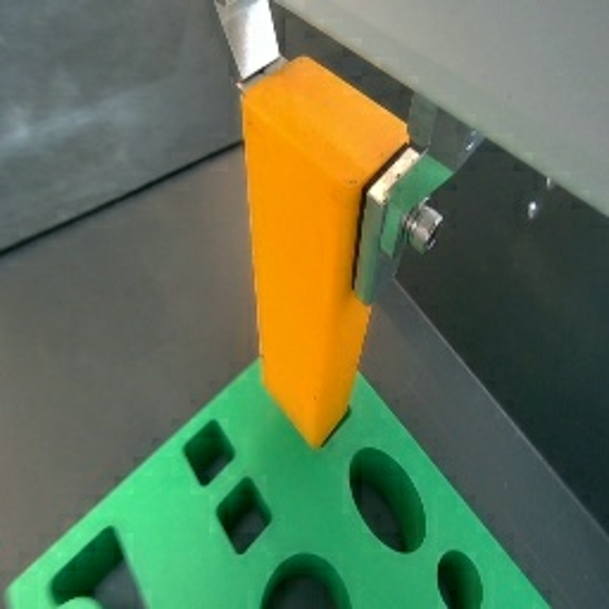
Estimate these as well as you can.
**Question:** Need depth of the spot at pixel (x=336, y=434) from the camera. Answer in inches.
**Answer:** The depth is 10.1 inches.

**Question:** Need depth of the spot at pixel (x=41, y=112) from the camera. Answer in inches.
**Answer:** The depth is 15.6 inches.

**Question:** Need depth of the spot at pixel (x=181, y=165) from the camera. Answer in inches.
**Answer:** The depth is 18.1 inches.

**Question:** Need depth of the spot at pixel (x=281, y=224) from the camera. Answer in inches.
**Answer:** The depth is 5.5 inches.

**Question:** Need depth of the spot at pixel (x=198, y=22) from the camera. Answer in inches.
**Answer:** The depth is 18.1 inches.

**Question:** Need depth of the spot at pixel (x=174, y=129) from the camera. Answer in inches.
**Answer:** The depth is 17.9 inches.

